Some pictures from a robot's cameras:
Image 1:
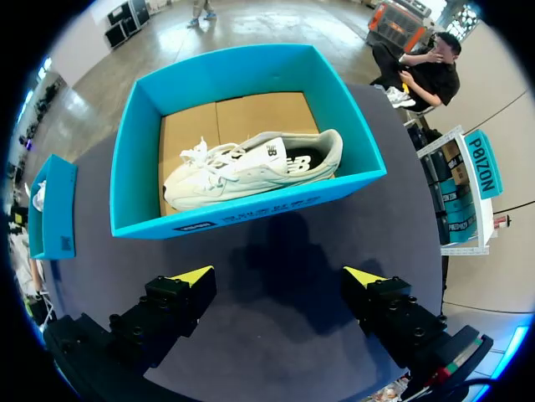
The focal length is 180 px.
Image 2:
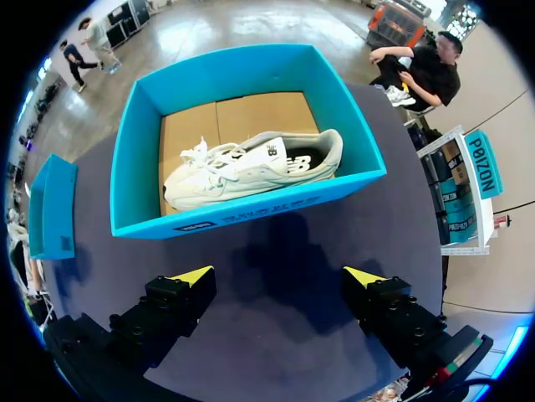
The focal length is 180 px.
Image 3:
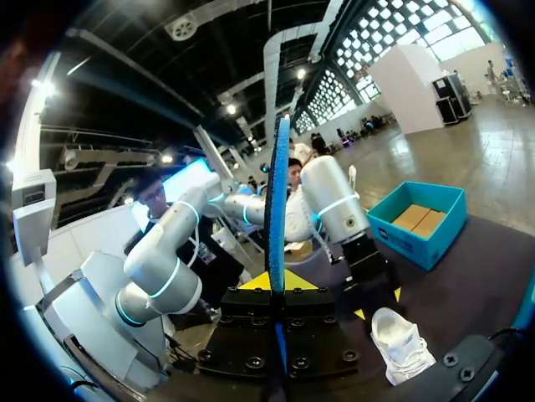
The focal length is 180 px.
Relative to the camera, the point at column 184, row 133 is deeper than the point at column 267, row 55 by 1.914 m.
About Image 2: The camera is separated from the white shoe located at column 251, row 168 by 0.205 m.
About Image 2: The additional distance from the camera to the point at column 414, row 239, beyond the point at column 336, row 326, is 0.053 m.
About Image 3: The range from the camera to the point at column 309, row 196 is 0.390 m.
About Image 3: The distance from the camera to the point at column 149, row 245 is 0.298 m.
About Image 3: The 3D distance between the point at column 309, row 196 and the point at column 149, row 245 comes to 0.376 m.
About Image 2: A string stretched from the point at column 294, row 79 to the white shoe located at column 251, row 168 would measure 0.276 m.
